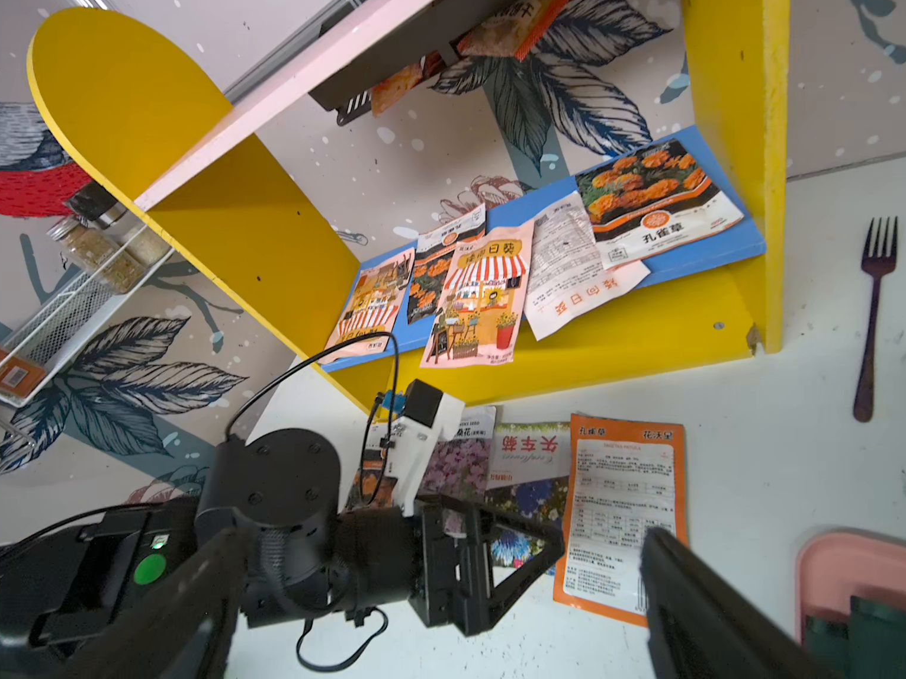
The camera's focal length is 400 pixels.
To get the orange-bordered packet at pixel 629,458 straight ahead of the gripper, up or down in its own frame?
Down
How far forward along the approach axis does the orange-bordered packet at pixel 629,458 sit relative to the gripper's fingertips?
0.243 m
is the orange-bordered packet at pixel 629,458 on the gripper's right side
Yes
